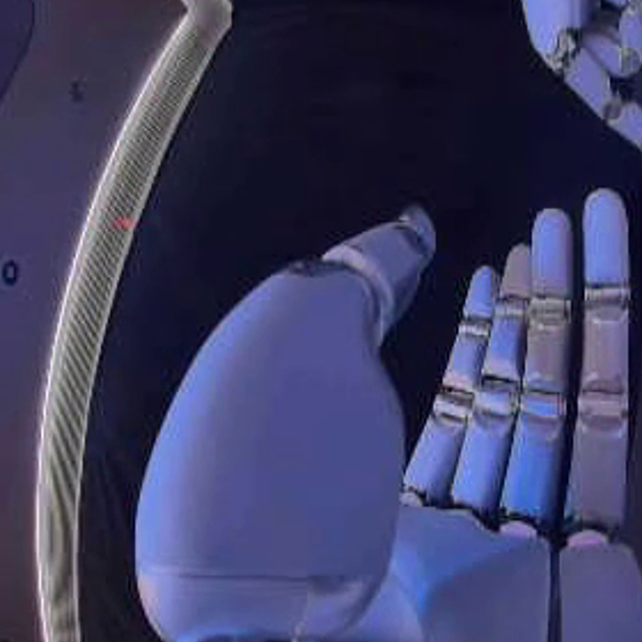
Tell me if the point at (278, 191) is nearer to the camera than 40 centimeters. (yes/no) No
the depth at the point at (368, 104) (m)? 0.822 meters
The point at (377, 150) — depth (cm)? 76.6 centimeters
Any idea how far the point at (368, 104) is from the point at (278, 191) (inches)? 13.1 inches
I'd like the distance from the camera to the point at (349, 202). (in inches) 30.3 inches
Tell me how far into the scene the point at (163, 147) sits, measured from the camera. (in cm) 133.3 centimeters
